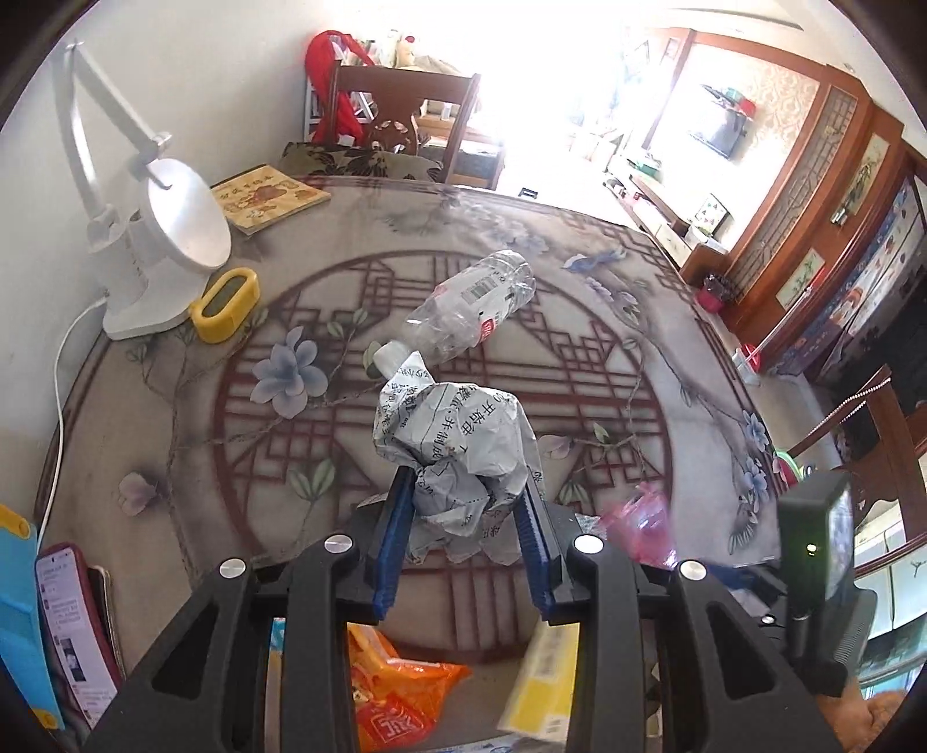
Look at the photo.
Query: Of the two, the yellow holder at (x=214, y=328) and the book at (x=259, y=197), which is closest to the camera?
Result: the yellow holder
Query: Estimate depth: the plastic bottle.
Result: about 297 mm
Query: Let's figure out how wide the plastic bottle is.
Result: about 60 mm
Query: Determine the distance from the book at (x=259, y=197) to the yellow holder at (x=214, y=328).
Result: about 313 mm
